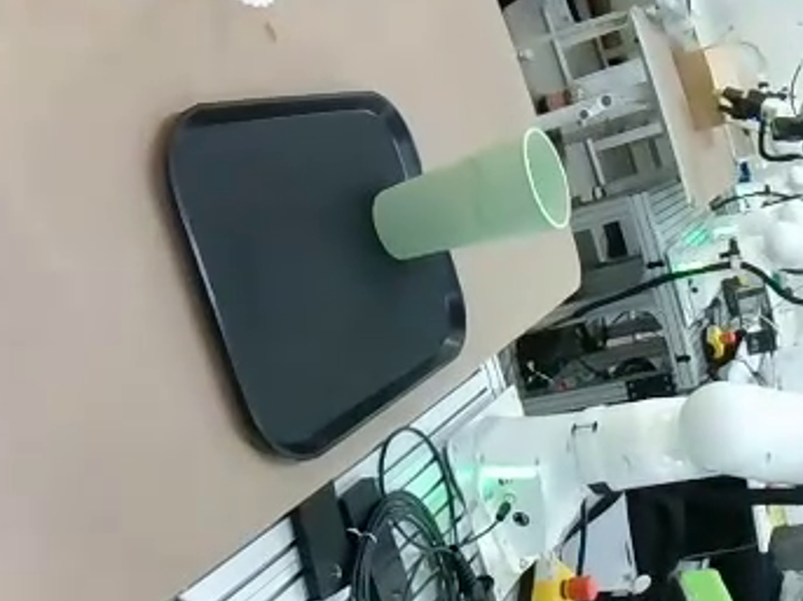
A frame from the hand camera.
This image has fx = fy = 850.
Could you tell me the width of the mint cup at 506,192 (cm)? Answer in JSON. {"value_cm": 7.2}
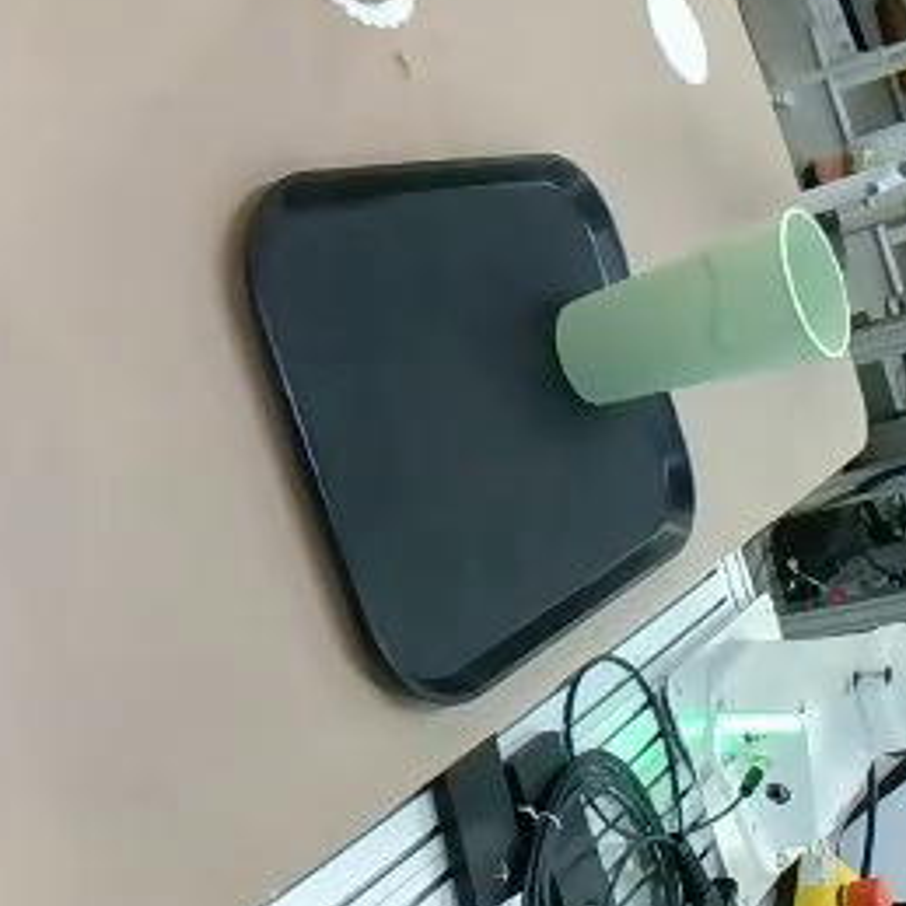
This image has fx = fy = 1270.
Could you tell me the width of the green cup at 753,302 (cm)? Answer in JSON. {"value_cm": 7.2}
